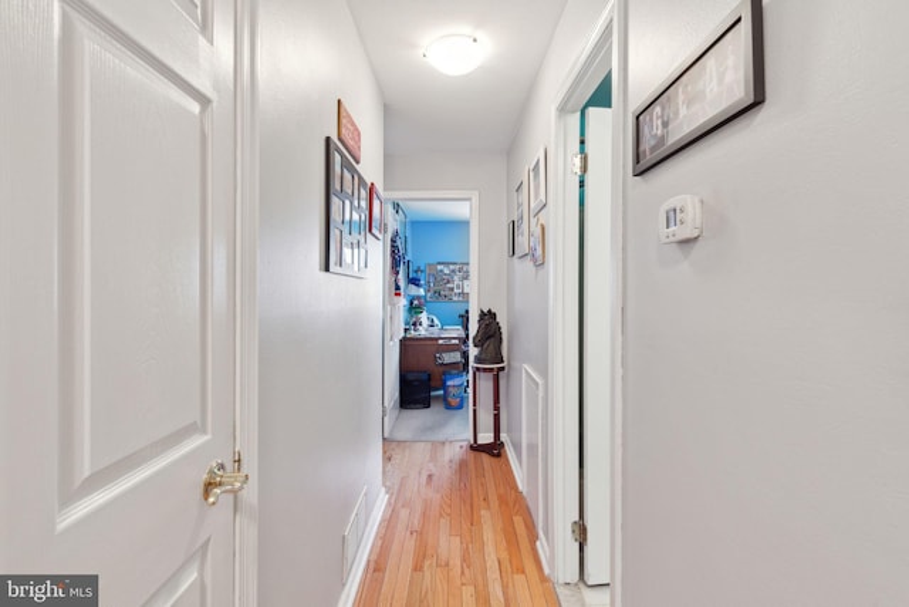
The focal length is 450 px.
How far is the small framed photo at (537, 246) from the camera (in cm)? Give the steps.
Opposite edges: (538, 222), (537, 266)
True size ≈ 22.3 cm
Apparent size = √((538 − 537)² + (266 − 222)²) = 44 px
Depth = focal length × true size ÷ apparent size = 450 × 22.3 ÷ 44 = 228.1 cm
